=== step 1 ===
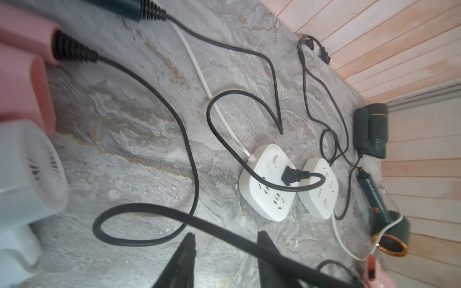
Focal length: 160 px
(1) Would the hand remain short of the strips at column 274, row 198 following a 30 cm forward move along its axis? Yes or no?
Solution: No
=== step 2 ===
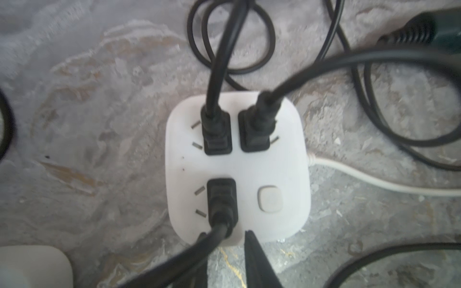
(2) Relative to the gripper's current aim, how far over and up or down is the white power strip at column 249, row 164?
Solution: Right by 1.6 cm, then up by 2.9 cm
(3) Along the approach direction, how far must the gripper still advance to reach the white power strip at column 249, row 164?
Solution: 3.0 cm
